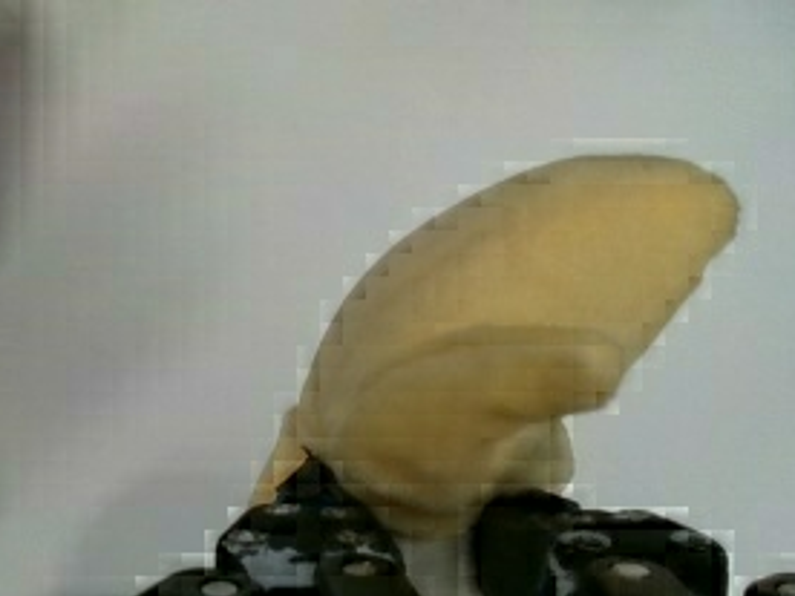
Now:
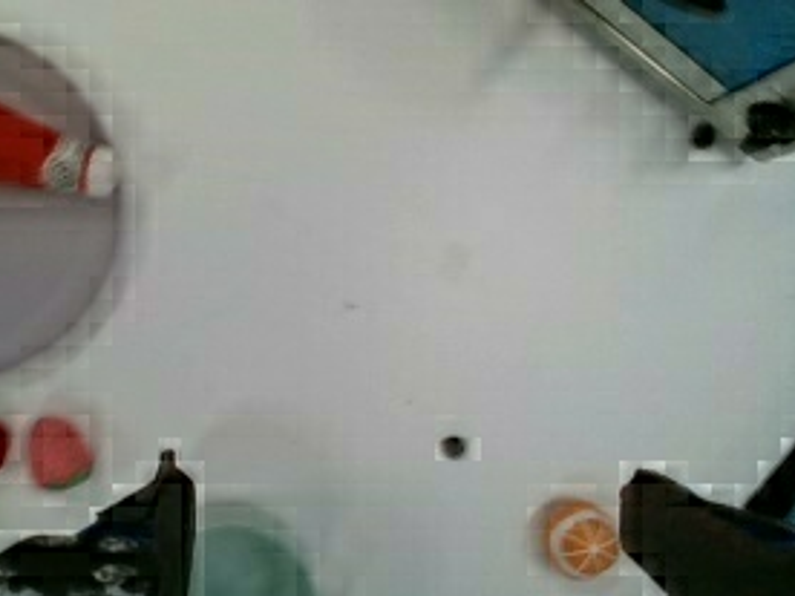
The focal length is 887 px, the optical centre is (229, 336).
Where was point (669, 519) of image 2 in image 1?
on the gripper
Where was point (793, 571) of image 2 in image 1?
on the gripper
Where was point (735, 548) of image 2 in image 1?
on the gripper
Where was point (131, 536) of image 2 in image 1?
on the gripper
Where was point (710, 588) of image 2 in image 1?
on the gripper
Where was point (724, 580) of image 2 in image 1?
on the gripper
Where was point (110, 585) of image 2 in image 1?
on the gripper
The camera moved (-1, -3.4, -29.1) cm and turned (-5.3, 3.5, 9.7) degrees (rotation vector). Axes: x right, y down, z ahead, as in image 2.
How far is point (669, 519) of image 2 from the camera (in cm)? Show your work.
In image 1: it moves with the camera, so can't triangulate
Depth: about 14.9 cm
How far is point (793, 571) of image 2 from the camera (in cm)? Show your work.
In image 1: it moves with the camera, so can't triangulate
Depth: about 12.0 cm
